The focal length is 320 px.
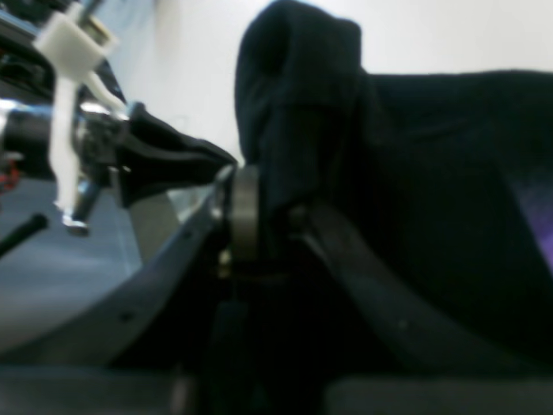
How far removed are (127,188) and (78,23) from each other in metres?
0.107

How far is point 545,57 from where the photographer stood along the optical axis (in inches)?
5.73

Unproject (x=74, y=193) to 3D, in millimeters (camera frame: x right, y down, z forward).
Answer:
(-133, -9, 201)

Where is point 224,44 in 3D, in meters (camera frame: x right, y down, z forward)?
(-0.054, -0.168, 0.323)

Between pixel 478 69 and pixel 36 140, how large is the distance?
27.4 cm

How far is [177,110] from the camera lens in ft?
1.179

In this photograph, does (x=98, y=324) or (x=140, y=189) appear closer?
(x=98, y=324)

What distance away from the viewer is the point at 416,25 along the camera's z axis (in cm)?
18.9

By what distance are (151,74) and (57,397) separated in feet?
1.519

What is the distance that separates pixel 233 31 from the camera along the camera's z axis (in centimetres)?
31.6

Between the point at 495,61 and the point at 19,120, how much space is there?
0.290 m

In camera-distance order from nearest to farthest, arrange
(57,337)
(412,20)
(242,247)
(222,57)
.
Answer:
(57,337) → (242,247) → (412,20) → (222,57)

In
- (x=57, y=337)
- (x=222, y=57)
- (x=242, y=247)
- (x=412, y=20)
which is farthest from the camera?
(x=222, y=57)

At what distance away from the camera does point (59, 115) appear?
0.194 m

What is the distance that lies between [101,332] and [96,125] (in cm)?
19.6

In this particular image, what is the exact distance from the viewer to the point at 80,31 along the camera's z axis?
7.04 inches

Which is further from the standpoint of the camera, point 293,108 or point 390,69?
point 390,69

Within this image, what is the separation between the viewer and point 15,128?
0.209m

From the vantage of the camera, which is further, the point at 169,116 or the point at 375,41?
the point at 169,116

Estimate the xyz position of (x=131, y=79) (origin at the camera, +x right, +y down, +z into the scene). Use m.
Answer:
(-0.222, -0.195, 0.471)

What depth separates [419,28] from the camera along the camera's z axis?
0.188 m

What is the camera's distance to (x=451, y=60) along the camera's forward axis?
17.3 cm
